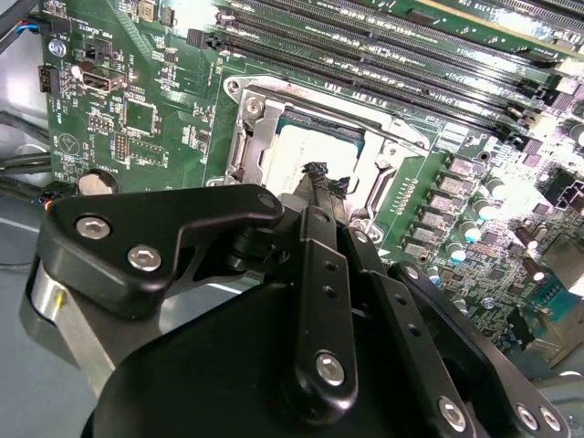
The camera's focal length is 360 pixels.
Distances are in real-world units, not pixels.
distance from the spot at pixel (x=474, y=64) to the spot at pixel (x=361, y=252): 10.1 cm
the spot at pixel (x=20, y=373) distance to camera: 15.6 cm
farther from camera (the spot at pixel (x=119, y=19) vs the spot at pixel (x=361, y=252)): the spot at pixel (x=119, y=19)
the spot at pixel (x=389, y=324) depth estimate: 8.3 cm
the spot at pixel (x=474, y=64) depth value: 15.3 cm
